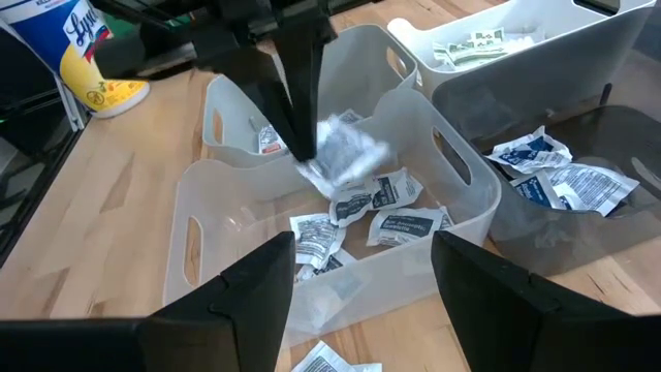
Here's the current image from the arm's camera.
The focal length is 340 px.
the dark bin at <620, 134> L/R of the fingertips ... Right.
the dark bin at <620, 134> offset from fingertips along pointing direction ... 17 cm.
